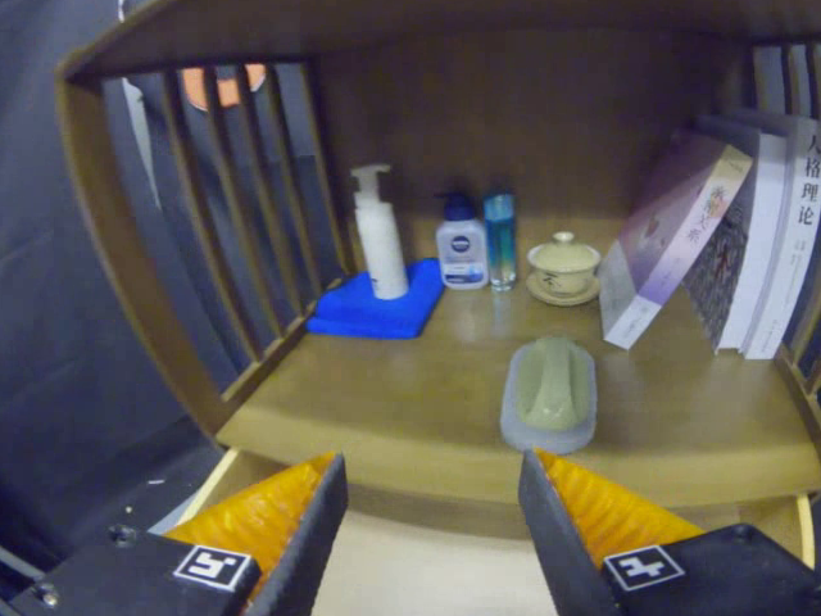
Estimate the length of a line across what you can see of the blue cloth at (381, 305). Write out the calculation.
Actual size ≈ 16.4 cm
Edges: (308, 322), (441, 293)
Size in the image = √((441 − 308)² + (322 − 293)²) = 136 px
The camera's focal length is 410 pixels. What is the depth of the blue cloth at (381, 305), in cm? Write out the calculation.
Distance from the camera = focal length × actual size ÷ size in the image = 410 × 16.4 ÷ 136 = 49.4 cm
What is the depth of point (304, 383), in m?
0.392
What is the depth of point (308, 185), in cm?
52.1
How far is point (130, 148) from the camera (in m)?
0.787
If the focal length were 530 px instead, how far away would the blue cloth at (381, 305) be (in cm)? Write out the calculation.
Distance from the camera = focal length × actual size ÷ size in the image = 530 × 16.4 ÷ 136 = 63.9 cm
